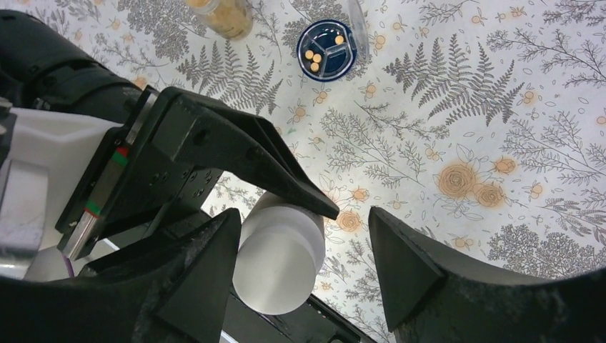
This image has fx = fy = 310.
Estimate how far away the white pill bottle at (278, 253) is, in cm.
15.2
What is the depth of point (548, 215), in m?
0.359
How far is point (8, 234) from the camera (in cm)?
7.1
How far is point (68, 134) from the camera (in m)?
0.102
